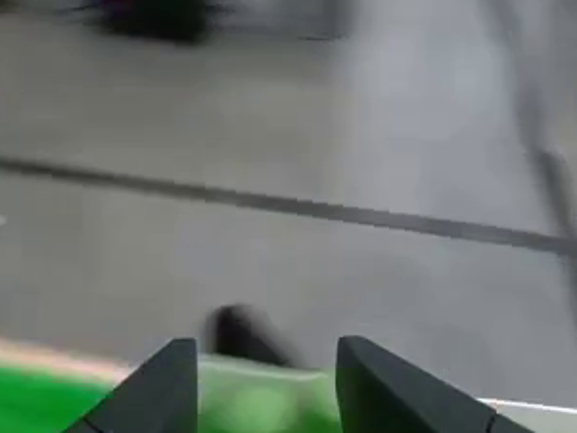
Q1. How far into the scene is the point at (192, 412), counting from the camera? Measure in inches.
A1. About 3.5 in.

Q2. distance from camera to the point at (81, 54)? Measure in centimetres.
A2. About 249.3 cm.

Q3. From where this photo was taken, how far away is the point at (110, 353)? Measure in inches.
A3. About 53.8 in.

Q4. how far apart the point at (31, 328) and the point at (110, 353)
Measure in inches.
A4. About 8.1 in.

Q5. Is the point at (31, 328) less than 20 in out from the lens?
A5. No.

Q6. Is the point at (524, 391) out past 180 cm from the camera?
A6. No.

